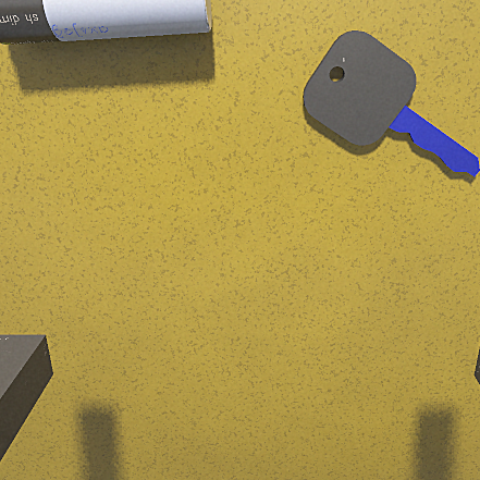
Operator: If the gripper moves 1 inch in the direction it points, is it still short of the key, or not?
(A) Yes
(B) No
Robot: A
Operator: displacement to the battery, fingertip origin, gripper axes
(A) left 1.5 inches, down 2.9 inches and forward 1.0 inches
(B) right 1.5 inches, down 2.9 inches and forward 1.0 inches
(C) left 1.5 inches, up 2.9 inches and forward 1.0 inches
(D) right 1.5 inches, up 2.9 inches and forward 1.0 inches
Robot: C
Operator: How far away along the pointing direction is the spot at (207,364) from the gripper fingertips?
(A) 3.1 inches
(B) 0.9 inches
(C) 1.7 inches
(D) 0.5 inches
Robot: C
Operator: What's the approach distance from the fingertips to the spot at (470,328)?
(A) 1.1 inches
(B) 1.7 inches
(C) 0.7 inches
Robot: B
Operator: Before approaching the spot at (207,364), how far must I move horizontally and vertically to be lined up?
(A) left 0.8 inches and down 1.5 inches
(B) left 0.8 inches and up 1.5 inches
Robot: A
Operator: how far ahead of the gripper tips is the spot at (102,437) along its axis
(A) 2.7 inches
(B) 1.7 inches
Robot: B
Operator: Horizontal alignment with the key requires moving which way, left or right?
(A) right
(B) left
Robot: A
